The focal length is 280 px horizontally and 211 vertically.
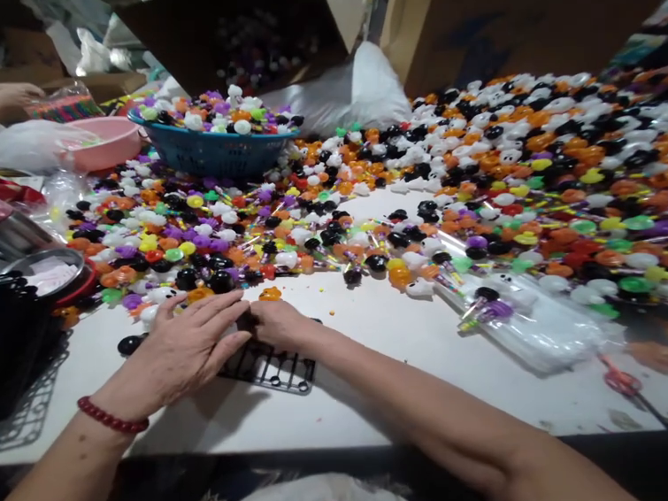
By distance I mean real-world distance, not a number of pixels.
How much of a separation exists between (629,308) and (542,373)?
199 mm

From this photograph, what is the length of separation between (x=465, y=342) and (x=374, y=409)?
0.203m

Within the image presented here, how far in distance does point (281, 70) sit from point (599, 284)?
108.9 cm

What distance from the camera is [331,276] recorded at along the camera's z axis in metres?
0.524

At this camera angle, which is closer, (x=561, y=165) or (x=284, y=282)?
(x=284, y=282)

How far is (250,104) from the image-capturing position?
0.563 m

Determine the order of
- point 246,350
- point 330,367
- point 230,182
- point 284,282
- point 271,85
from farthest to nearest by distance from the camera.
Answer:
1. point 271,85
2. point 230,182
3. point 284,282
4. point 246,350
5. point 330,367

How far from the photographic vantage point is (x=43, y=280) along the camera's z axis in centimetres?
42.1

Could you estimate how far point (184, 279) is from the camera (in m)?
0.363

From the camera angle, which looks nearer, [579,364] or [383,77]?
[579,364]

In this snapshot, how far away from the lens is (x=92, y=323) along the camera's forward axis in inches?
16.34

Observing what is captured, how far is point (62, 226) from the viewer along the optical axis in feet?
1.737

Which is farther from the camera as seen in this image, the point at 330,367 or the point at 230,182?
the point at 230,182

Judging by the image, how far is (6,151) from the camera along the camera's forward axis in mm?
535

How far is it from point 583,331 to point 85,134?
1187mm

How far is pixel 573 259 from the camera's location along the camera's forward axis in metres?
0.534

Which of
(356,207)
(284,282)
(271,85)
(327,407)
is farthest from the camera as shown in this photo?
(271,85)

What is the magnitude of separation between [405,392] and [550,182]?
0.624 m

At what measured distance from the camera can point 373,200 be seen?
0.705m

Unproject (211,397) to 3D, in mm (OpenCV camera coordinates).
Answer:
(-160, 251, 353)

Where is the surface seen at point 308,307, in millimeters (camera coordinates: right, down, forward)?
(-45, 125, 471)

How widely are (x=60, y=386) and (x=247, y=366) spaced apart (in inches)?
10.20

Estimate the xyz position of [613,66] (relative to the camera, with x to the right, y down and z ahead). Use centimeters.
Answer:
(167.2, -150.2, 195.5)
